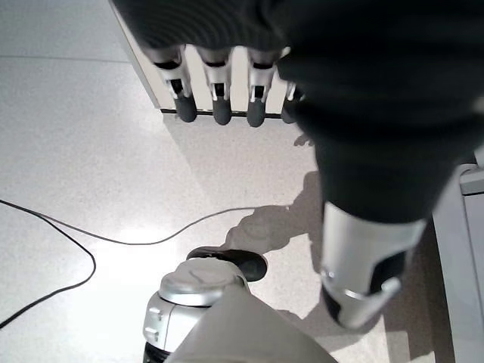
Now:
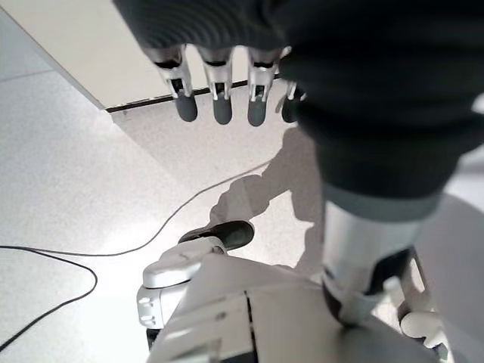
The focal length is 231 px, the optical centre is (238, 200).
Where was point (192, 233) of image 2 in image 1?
[205, 249]
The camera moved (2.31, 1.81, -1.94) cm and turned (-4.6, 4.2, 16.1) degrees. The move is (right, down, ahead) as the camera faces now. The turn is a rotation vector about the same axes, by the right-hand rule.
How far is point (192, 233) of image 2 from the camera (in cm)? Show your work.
In image 1: (205, 249)
Lens distortion: small
With the camera's turn undone = (205, 249) rotated by (4.6, -4.2, -16.1) degrees = (201, 240)
Shift in x = 201 − 192 = 9 px, too small to triangulate
Depth ≈ 62.7 cm
